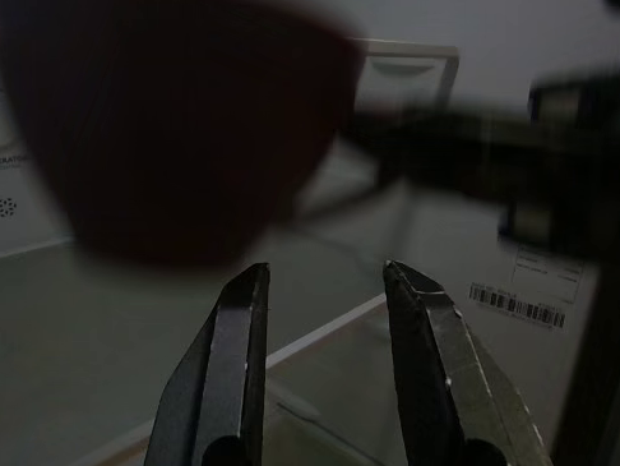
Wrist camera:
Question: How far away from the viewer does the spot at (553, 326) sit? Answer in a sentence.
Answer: Along the camera's viewing axis, the spot at (553, 326) is 382 millimetres out.

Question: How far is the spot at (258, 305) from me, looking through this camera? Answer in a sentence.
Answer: The distance between the camera and the spot at (258, 305) comes out to 89 millimetres.

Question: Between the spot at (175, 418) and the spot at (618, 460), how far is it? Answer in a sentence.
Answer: The spot at (618, 460) and the spot at (175, 418) sit about 431 millimetres from each other.

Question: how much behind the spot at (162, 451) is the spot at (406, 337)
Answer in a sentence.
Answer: The spot at (406, 337) sits deeper in the scene than the spot at (162, 451), by 24 millimetres.

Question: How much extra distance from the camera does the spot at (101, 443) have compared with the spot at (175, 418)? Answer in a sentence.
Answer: The range offset of the spot at (101, 443) beyond the spot at (175, 418) is 175 millimetres.

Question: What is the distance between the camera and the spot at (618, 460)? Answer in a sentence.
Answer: The distance from the camera to the spot at (618, 460) is 391 millimetres.

